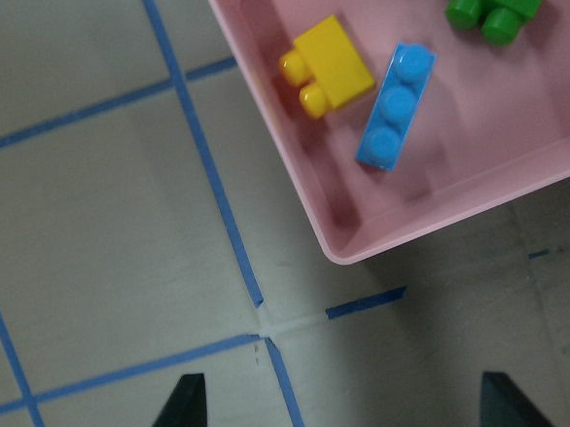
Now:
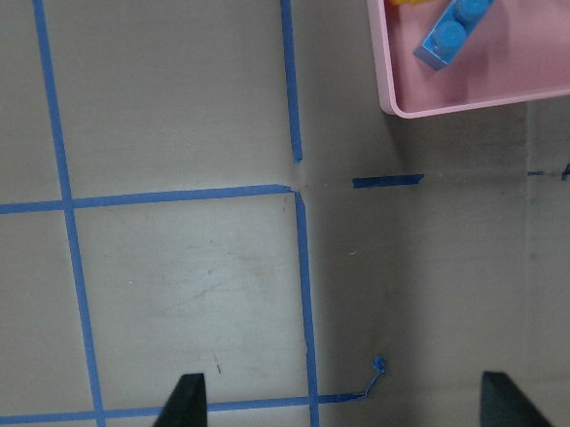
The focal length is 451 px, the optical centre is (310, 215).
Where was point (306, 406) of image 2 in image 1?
out of view
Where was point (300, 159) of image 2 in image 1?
[260, 301]
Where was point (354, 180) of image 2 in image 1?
[328, 310]
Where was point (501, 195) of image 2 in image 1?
[503, 288]
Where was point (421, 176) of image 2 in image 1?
[403, 289]
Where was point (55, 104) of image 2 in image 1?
out of view
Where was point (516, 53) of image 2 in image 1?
[475, 127]
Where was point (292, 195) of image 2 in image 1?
[262, 342]
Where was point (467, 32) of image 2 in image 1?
[400, 134]
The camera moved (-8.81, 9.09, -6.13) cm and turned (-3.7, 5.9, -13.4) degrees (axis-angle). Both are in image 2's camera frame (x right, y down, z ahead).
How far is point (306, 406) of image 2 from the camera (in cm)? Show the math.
In image 1: out of view, so can't triangulate
Depth ≈ 50.5 cm
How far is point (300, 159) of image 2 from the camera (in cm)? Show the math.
In image 1: (260, 301)
Lens distortion: small
Without the rotation = (260, 301) rotated by (3.7, -5.9, 13.4) degrees = (198, 253)
Parallax in x = 198 - 300 = -102 px
Pixels from centre = 198 - 310 = -112 px
Depth = (focal length · move right - pixels from centre · move ahead) / parallax = (451 · (-8.81) - (-112) · (-6.13)) / (-102) = (-3973.31 - 686.56) / (-102) = -4659.87 / (-102) = 45.7 cm
